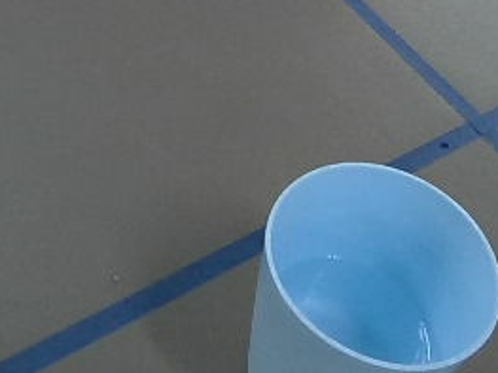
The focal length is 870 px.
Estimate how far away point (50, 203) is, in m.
0.368
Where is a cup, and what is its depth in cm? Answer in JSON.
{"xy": [377, 298], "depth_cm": 33.7}
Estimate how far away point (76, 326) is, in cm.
33.2
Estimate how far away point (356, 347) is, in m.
0.342
